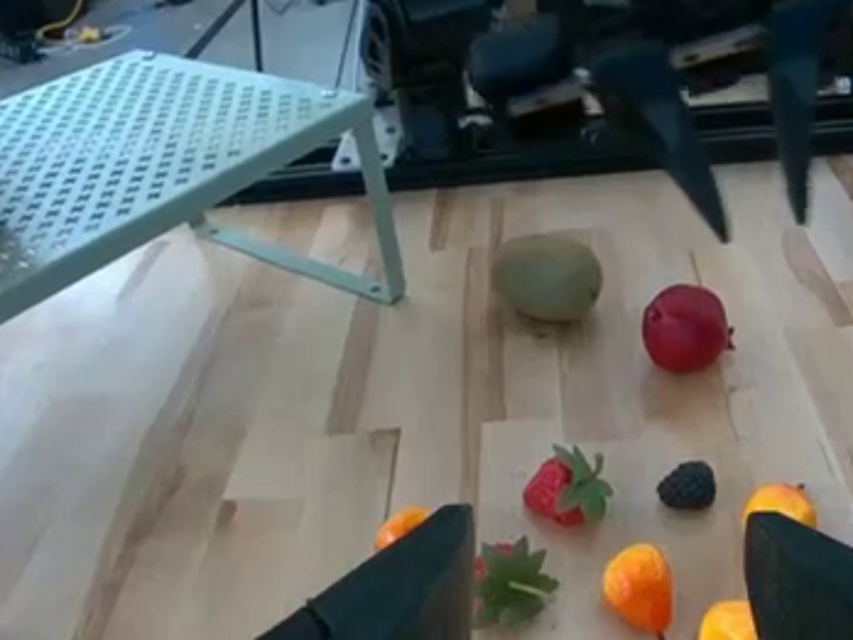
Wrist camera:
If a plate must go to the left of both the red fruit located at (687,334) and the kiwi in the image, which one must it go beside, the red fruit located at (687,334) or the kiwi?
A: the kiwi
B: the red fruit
A
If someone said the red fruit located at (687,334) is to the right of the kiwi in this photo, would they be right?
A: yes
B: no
A
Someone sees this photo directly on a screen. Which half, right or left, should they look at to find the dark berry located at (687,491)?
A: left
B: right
B
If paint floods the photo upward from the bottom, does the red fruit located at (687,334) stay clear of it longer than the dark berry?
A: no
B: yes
B
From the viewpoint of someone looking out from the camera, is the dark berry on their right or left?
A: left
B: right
B
